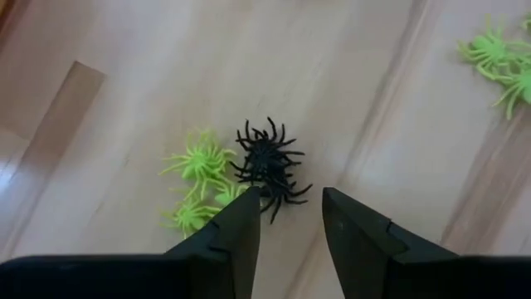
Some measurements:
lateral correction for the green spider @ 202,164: left
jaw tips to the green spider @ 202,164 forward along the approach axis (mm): 32
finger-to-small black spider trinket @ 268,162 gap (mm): 32
